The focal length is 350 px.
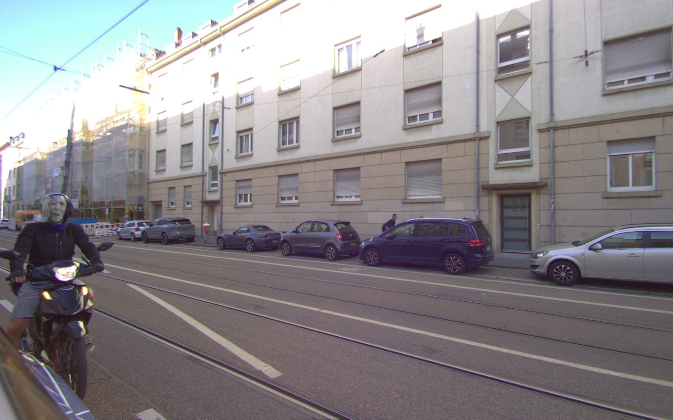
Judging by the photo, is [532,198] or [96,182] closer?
[532,198]

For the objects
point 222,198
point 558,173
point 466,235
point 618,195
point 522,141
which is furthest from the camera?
point 222,198

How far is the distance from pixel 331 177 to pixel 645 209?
12310 millimetres

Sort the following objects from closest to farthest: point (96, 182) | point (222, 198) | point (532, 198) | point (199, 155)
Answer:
point (532, 198), point (222, 198), point (199, 155), point (96, 182)

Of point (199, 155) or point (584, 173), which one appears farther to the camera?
point (199, 155)

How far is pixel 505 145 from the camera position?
1647 cm

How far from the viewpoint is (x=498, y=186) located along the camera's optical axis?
1289 cm

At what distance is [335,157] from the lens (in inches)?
711

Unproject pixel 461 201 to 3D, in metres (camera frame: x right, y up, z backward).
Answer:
(5.25, 0.31, -14.07)

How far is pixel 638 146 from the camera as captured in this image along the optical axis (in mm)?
10948

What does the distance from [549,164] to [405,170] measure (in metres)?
5.55

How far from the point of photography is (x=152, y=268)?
1068cm

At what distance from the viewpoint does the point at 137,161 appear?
30.4 metres

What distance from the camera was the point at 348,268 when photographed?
11.1m

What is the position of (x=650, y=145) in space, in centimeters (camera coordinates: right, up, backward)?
(982, 191, -1077)

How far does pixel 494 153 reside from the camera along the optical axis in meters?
13.4

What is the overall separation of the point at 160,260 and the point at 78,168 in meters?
32.9

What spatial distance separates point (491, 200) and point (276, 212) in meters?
12.0

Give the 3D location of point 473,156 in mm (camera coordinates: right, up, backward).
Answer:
(5636, 1995, -13848)

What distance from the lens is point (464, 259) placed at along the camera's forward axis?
10.1m

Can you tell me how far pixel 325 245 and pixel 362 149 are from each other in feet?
19.0

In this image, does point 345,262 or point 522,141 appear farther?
point 522,141

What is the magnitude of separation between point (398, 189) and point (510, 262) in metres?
5.61
